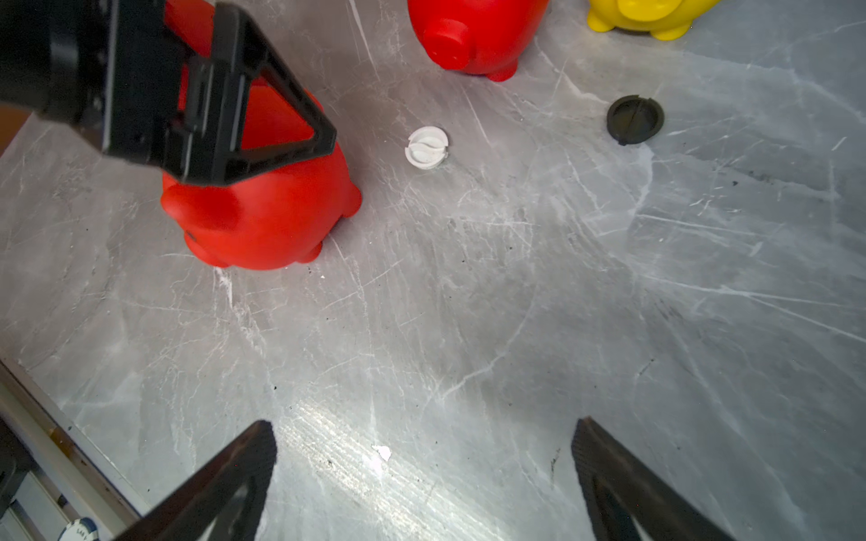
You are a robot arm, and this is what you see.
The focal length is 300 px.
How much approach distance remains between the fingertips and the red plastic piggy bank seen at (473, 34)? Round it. Close to 18 cm.
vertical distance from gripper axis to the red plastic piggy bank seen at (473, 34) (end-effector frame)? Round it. Nudge it 13 cm up.
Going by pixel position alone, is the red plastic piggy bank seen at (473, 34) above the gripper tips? Yes.
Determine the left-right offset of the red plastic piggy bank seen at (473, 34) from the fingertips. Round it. That's 3 cm to the right.
